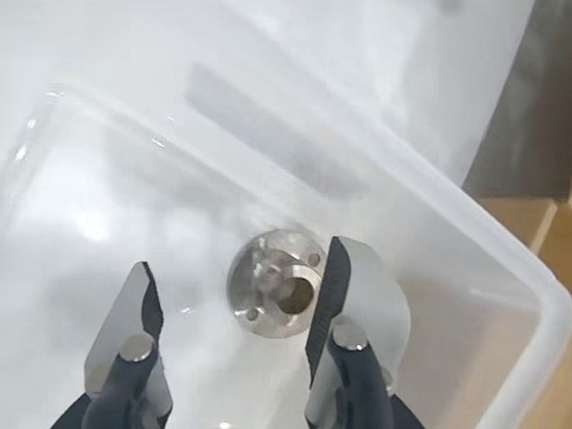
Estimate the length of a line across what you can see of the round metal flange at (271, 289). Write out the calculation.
Physical span ≈ 6.1 cm
Opposite edges: (260, 335), (286, 230)
Span in pixels = √((286 - 260)² + (335 - 230)²) = 108 px
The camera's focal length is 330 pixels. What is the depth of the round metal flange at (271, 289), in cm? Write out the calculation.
Distance = focal length · physical span / span in pixels = 330 · 6.1 / 108 = 18.6 cm
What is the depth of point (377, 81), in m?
0.176
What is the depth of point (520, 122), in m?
0.205
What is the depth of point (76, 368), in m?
0.167
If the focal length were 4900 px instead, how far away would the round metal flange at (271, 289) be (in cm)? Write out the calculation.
Distance = focal length · physical span / span in pixels = 4900 · 6.1 / 108 = 276.8 cm
